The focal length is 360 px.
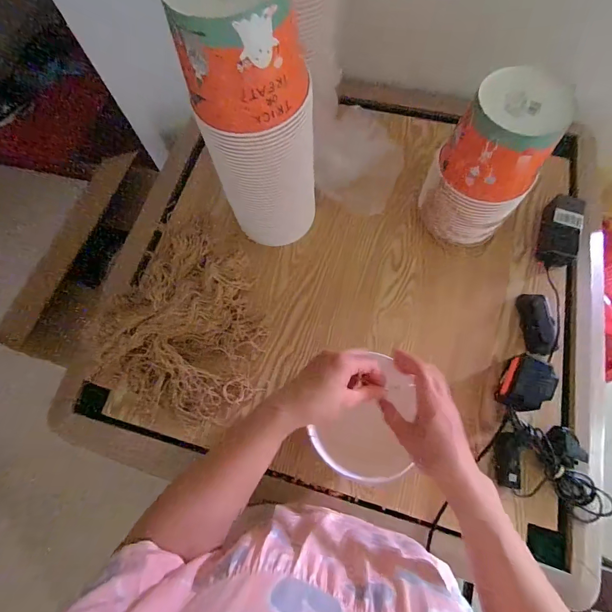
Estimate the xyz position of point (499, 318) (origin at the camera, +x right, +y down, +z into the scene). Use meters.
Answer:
(0.349, 0.018, 0.657)

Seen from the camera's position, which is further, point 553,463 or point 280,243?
point 280,243

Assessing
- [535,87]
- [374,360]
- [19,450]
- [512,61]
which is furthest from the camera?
[512,61]

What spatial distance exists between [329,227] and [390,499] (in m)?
0.484

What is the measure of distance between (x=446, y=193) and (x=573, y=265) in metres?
0.269

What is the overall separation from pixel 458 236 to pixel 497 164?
0.582 ft

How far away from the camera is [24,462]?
0.592 m

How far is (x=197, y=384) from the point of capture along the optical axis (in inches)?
24.55

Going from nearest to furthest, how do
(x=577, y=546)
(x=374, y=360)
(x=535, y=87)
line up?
(x=374, y=360)
(x=535, y=87)
(x=577, y=546)

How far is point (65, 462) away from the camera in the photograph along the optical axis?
25.13 inches

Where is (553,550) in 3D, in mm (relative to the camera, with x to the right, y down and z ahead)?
(360, 352, 556)

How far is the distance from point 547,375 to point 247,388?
476mm

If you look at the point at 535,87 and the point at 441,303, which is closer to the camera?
the point at 535,87

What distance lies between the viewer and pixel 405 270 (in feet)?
2.250

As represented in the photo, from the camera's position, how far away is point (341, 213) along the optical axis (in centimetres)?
72.5

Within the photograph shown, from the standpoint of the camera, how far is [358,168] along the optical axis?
743 mm

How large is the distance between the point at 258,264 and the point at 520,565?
1.808 ft

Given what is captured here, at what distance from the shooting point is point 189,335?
627mm

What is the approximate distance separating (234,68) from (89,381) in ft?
1.825

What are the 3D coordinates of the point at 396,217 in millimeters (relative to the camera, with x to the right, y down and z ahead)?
(179, -177, 705)

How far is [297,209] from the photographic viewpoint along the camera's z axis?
680mm

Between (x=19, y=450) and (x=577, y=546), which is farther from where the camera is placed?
(x=19, y=450)

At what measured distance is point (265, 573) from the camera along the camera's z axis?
0.989 ft
